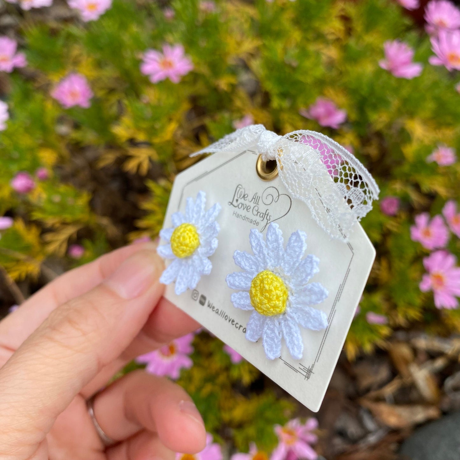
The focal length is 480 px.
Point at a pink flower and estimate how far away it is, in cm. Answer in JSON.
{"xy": [169, 357], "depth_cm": 24.6}
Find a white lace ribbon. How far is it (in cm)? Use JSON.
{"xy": [312, 174], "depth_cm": 12.4}
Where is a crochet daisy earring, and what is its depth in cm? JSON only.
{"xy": [278, 291], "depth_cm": 12.6}
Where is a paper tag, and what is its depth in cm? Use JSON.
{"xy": [235, 233], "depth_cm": 14.4}
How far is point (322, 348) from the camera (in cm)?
12.5
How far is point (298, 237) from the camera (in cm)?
12.5
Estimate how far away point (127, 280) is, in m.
0.166
